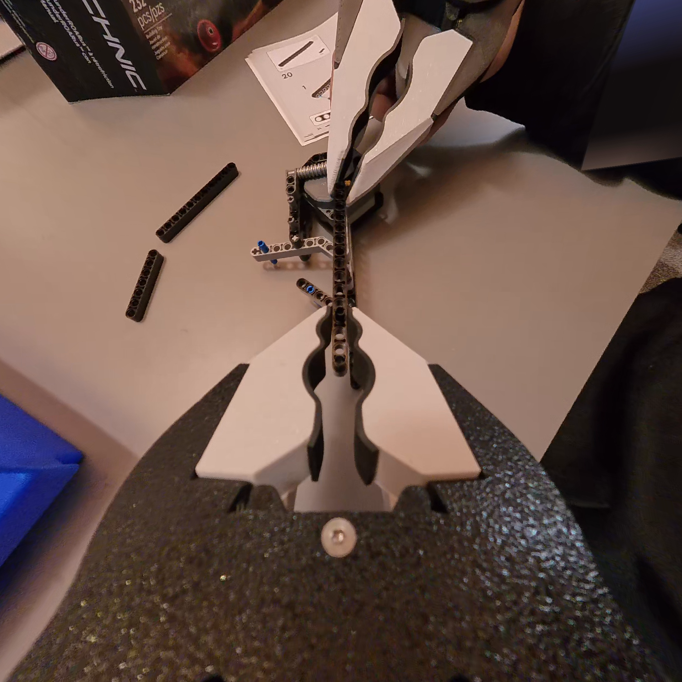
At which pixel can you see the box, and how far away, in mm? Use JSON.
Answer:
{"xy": [111, 44], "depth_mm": 229}

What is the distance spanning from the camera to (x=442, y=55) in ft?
0.509

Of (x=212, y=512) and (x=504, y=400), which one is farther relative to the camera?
(x=504, y=400)

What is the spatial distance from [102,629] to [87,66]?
382mm

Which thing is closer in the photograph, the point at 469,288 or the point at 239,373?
the point at 239,373

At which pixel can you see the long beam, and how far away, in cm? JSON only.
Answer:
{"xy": [339, 265], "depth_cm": 15.4}

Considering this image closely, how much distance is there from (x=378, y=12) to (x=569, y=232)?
20.4 cm

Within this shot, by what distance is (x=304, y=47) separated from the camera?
0.289m

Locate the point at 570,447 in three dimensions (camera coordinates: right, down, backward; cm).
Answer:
(15.7, 7.3, -19.5)

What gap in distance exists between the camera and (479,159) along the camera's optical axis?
253 mm

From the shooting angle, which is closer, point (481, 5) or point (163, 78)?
point (481, 5)

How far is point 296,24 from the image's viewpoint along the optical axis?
0.981 ft

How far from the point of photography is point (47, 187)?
0.236 meters

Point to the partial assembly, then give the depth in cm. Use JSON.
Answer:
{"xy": [306, 221], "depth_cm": 21.1}

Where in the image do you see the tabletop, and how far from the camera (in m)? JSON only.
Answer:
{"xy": [480, 276], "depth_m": 0.221}

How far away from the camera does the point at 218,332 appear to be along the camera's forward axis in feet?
0.672

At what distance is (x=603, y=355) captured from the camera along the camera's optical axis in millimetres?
214

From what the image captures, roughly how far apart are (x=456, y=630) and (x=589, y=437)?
0.217 meters

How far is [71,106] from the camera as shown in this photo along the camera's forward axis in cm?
26.1

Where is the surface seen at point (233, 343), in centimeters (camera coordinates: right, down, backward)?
(-7.6, 0.2, -20.3)

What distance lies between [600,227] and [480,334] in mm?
144
